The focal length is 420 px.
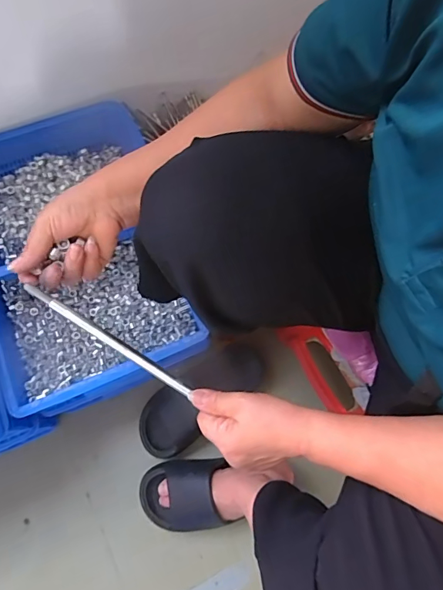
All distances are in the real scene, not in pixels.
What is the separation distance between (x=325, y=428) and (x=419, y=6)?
0.33m

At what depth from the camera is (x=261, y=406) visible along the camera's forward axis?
405 millimetres

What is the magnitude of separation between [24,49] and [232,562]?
33.52 inches

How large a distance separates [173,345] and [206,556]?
15.38 inches

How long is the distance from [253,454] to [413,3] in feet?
1.22

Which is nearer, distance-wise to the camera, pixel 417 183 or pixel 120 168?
pixel 417 183

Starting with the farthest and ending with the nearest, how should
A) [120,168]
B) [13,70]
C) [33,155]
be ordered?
[33,155] → [13,70] → [120,168]

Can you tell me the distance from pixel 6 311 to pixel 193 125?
44.8cm

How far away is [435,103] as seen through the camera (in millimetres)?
241

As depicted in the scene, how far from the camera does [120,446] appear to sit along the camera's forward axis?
79.2 cm

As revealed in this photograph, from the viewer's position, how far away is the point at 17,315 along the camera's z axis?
678 millimetres

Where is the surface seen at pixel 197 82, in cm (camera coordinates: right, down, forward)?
(-4.5, -38.9, 75.8)

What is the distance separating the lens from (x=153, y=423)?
0.75 meters

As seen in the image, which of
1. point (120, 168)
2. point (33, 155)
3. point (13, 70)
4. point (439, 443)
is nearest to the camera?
point (439, 443)

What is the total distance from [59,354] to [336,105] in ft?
1.79

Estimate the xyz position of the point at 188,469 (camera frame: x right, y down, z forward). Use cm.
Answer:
(-5.4, 28.7, 71.3)

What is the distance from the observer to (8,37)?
21.24 inches

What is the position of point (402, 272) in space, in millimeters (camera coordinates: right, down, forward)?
(126, -16, 292)

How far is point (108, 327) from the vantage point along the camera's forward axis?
699 millimetres

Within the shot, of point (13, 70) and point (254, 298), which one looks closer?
point (254, 298)

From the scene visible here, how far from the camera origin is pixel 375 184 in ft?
1.03

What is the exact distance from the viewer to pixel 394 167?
28.8 cm

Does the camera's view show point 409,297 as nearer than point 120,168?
Yes
